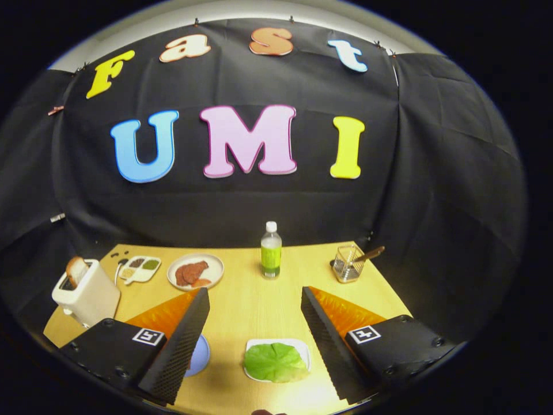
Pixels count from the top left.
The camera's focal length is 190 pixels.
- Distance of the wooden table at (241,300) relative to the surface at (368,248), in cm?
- 80.1 centimeters.
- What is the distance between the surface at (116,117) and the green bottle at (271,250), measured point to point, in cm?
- 88.6 centimeters.
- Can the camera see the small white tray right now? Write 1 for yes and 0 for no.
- 1
